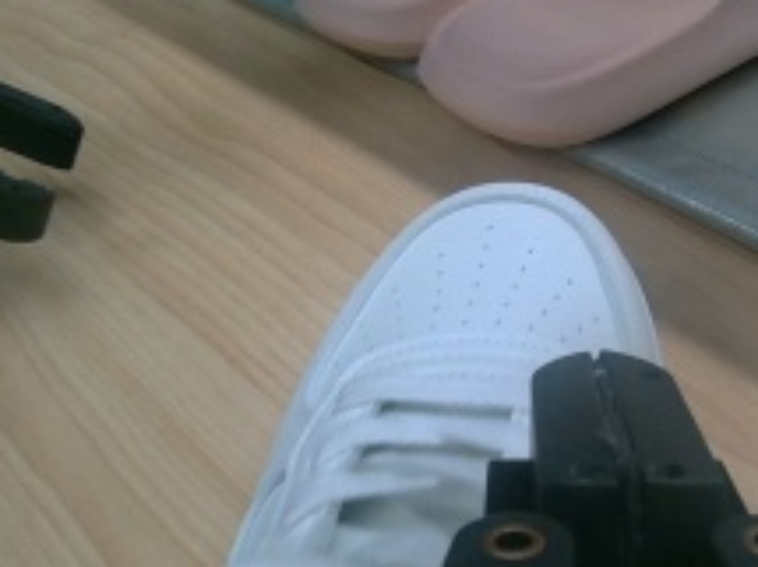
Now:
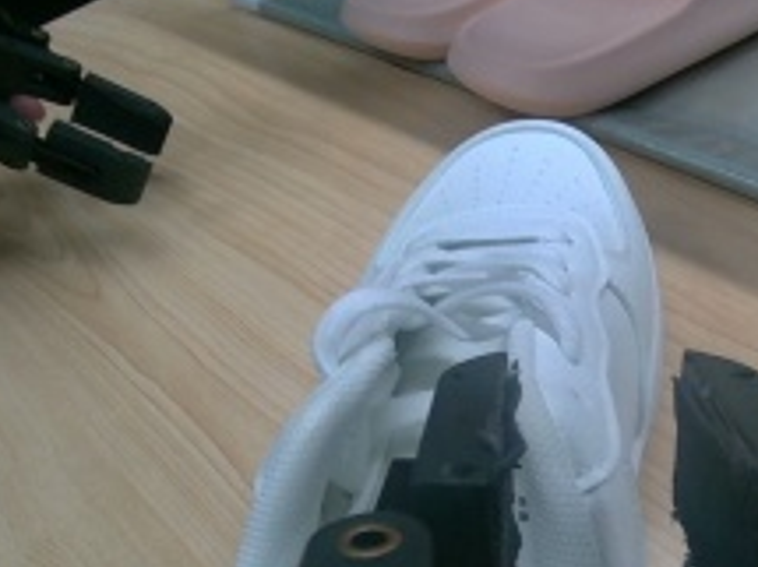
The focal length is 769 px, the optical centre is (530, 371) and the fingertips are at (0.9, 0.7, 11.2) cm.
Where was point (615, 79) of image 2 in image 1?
[620, 102]
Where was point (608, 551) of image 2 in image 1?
out of view
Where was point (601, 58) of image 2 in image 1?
[604, 77]
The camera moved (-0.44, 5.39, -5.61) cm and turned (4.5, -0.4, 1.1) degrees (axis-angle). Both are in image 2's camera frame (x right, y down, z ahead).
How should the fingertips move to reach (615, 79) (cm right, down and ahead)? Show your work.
In image 1: (620, 102)
Lens distortion: small
Without the rotation = (620, 102) rotated by (-4.5, 0.4, -1.1) degrees = (619, 166)
Shift in y = 166 - 79 = 87 px
Pixels from centre = 166 - 371 = -205 px
Depth = (focal length × move down - pixels from centre × move ahead) / shift = (769 × 5.39 - (-205) × (-5.61)) / 87 = (4144.91 - 1150.05) / 87 = 2994.86 / 87 = 34.4 cm
Right of the camera = (x - centre x) × depth / focal length = (615 - 530) × 34.4 / 769 = 3.8 cm
Down from the camera = (y - centre y) × depth / focal length = (79 - 371) × 34.4 / 769 = -13.1 cm
Offset = (right, down, depth) - fingertips = (3.8, -13.1, 34.4) - (0.9, 0.7, 11.2) = (2.9, -13.8, 23.2) cm
Would closing now pinch that exact spot? no
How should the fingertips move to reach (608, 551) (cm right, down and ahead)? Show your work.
In image 1: out of view, so can't triangulate
Estimated depth ≈ 12.2 cm
Right of the camera = (x - centre x) × depth / focal length = (608 - 530) × 12.2 / 769 = 1.2 cm
Down from the camera = (y - centre y) × depth / focal length = (551 - 371) × 12.2 / 769 = 2.9 cm
Offset = (right, down, depth) - fingertips = (1.2, 2.9, 12.2) - (0.9, 0.7, 11.2) = (0.3, 2.2, 1.0) cm
Would closing now pinch that exact spot? no
